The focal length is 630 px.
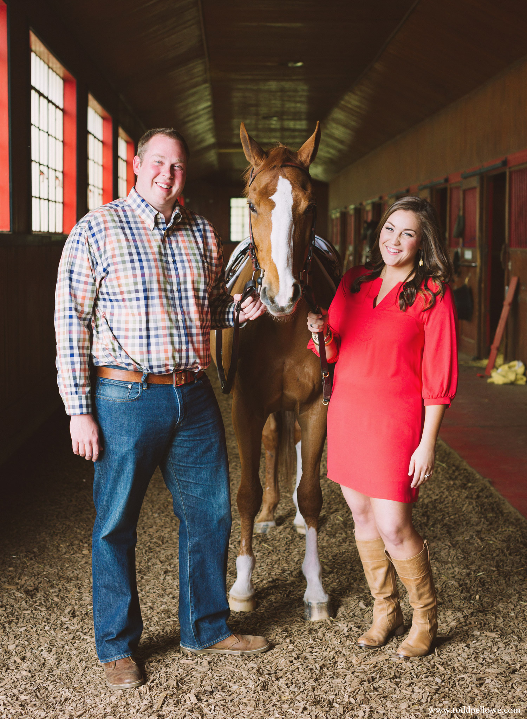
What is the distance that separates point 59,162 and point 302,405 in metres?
4.69

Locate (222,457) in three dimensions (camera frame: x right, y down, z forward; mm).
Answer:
(-134, 324, 2084)

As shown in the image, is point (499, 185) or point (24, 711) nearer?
point (24, 711)

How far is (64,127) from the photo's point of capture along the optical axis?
20.6 ft

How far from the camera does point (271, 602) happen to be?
2533 mm

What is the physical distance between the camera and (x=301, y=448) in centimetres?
257

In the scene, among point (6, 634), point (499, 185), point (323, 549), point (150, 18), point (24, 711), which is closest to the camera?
point (24, 711)

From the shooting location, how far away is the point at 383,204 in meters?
13.6

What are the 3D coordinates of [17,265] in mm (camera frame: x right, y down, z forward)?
(-1746, -667, 4484)

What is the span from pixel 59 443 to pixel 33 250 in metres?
1.53

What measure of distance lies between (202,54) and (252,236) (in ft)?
26.2

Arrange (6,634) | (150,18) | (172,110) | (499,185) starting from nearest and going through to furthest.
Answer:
(6,634), (150,18), (499,185), (172,110)

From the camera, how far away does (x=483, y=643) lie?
2203 mm

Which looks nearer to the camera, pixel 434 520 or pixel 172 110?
pixel 434 520

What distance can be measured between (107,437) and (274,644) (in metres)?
0.97

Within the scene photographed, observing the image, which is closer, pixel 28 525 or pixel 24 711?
pixel 24 711

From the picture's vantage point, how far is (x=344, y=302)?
2.10 meters

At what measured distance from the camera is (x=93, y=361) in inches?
74.1

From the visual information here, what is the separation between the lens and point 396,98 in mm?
10297

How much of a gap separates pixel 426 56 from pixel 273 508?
6920mm

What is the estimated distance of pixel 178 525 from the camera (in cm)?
334

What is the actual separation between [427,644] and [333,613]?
423 millimetres

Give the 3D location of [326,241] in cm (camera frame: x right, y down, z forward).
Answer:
(34, -64, 343)
